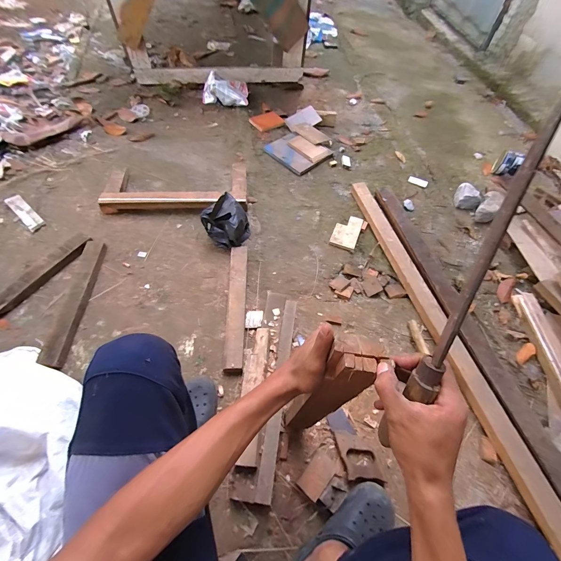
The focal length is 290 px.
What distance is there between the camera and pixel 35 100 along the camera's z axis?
5.361ft

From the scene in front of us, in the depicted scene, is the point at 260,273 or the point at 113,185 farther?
the point at 113,185

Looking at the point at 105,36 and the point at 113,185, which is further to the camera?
the point at 105,36

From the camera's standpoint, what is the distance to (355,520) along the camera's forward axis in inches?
25.83

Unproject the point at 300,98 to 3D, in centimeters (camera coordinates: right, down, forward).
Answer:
(12.9, -115.0, 183.2)

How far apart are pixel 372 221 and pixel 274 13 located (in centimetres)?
121.3

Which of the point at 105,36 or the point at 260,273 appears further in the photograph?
the point at 105,36

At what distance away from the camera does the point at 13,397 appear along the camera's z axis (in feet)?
2.323

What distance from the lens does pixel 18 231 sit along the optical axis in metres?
1.152

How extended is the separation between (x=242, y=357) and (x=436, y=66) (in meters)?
2.338

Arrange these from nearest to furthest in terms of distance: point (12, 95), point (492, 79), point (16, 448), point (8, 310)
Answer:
1. point (16, 448)
2. point (8, 310)
3. point (12, 95)
4. point (492, 79)

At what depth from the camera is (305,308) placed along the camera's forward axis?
103.7 centimetres

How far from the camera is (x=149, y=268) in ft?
3.535

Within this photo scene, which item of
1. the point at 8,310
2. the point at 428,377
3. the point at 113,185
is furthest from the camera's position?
the point at 113,185

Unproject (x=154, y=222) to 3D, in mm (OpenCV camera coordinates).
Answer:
(-514, -235, 1185)

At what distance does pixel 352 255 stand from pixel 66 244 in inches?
42.68

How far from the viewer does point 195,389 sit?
0.787m

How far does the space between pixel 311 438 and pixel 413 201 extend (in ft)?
3.528

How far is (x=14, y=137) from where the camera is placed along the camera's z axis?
4.404 ft

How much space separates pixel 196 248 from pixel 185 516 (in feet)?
3.078

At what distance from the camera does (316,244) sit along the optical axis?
3.807 feet

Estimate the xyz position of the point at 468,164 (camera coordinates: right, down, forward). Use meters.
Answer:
(0.929, -0.573, 1.436)

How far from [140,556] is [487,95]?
2426 mm
